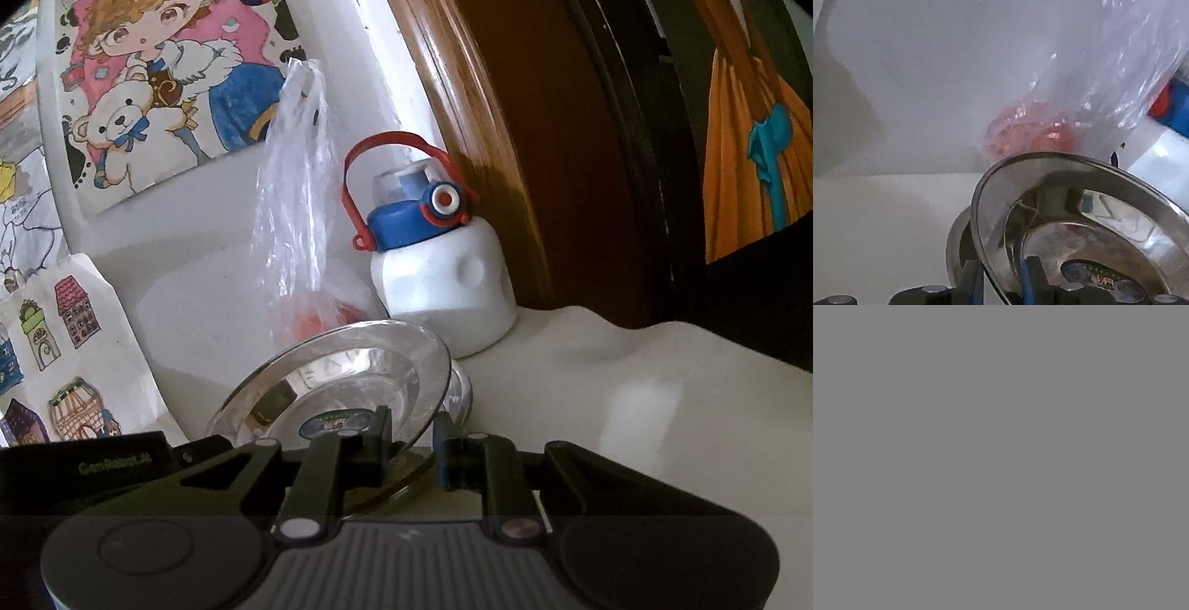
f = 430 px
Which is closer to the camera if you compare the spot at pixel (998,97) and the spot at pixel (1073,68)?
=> spot at pixel (1073,68)
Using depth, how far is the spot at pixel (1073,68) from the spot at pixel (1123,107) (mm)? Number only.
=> 48
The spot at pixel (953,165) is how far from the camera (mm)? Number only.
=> 337
